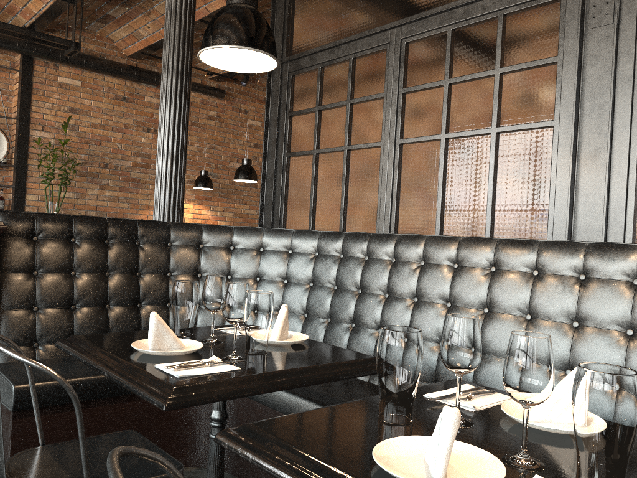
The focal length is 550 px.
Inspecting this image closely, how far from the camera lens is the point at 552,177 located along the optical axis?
8.45 feet

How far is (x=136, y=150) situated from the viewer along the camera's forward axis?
25.1 ft

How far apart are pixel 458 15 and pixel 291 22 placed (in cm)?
155

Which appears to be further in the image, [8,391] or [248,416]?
[248,416]

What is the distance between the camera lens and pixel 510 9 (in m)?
2.77

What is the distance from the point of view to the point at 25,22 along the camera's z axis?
6.56 metres

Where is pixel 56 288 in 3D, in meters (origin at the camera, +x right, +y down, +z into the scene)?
(-1.31, 0.25, 2.76)

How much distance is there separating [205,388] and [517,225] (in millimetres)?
1845

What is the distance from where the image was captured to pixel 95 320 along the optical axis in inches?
113

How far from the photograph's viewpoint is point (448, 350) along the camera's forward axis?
1.23 metres

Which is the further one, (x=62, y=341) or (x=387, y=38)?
(x=387, y=38)

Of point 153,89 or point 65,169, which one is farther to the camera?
point 153,89

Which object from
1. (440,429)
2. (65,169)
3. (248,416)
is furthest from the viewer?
(65,169)

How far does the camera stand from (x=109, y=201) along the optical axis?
7.45 m

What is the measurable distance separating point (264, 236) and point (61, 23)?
523cm

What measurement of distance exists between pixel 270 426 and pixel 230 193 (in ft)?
25.4

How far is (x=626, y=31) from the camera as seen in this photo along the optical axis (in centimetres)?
235

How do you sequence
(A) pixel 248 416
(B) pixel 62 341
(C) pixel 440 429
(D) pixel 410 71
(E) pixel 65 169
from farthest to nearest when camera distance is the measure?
(E) pixel 65 169 > (D) pixel 410 71 > (A) pixel 248 416 > (B) pixel 62 341 > (C) pixel 440 429

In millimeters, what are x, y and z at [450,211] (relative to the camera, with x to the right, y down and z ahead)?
(720, -147, 3003)

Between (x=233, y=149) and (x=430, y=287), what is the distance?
6693 mm

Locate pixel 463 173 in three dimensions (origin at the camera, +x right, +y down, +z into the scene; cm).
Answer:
(77, -35, 296)

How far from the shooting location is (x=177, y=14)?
3691 mm

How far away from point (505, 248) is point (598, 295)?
416 millimetres
